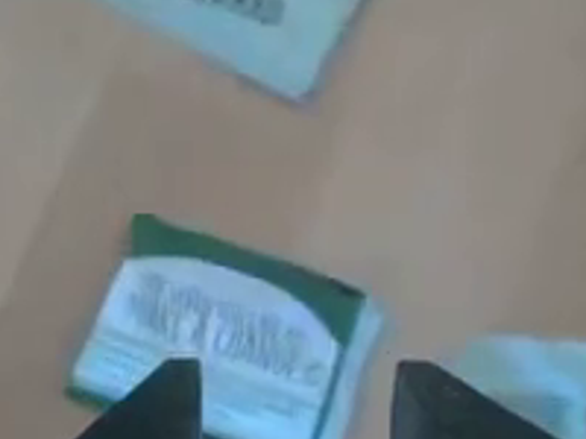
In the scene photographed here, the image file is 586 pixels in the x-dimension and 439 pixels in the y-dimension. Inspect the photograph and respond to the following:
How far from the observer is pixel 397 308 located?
7.51 inches

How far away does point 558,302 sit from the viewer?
0.645 feet

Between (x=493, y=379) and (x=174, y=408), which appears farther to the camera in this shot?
(x=493, y=379)

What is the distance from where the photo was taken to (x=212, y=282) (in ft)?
0.606

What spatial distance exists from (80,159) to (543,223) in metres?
0.095

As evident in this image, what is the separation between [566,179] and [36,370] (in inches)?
4.53

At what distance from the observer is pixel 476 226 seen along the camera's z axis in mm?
198

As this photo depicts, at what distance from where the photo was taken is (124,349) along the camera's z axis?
17.8 centimetres

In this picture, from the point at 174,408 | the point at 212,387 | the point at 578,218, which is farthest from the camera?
the point at 578,218

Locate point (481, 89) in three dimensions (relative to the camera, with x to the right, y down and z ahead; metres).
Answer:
(0.039, -0.027, 0.208)

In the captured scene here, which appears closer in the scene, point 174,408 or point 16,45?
point 174,408

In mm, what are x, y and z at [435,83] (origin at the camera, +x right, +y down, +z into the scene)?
(29, -28, 206)

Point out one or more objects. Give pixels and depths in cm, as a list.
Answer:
- green-edged sachet (227, 340): 18.1 cm

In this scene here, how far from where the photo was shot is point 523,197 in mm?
202

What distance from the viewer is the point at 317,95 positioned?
0.201 m

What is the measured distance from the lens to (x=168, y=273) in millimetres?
184

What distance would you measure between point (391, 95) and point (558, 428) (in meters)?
0.075

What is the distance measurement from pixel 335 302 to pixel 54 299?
5.5 centimetres
